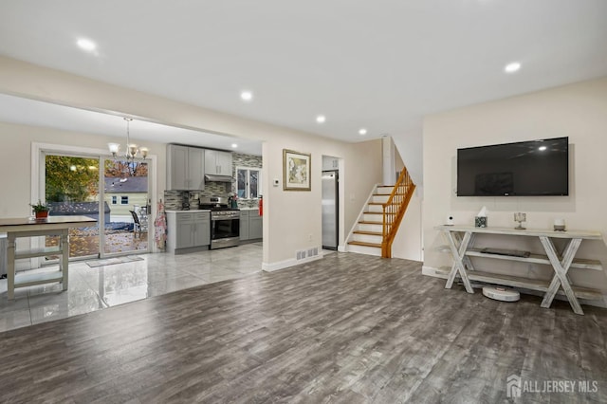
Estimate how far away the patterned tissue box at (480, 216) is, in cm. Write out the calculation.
Edge pixels: (482, 206), (482, 228)
Actual span ≈ 28.1 cm
Apparent span = 228 − 206 = 22 px
Focal length ≈ 290 px
Depth = focal length × actual span ÷ apparent span = 290 × 28.1 ÷ 22 = 370.4 cm
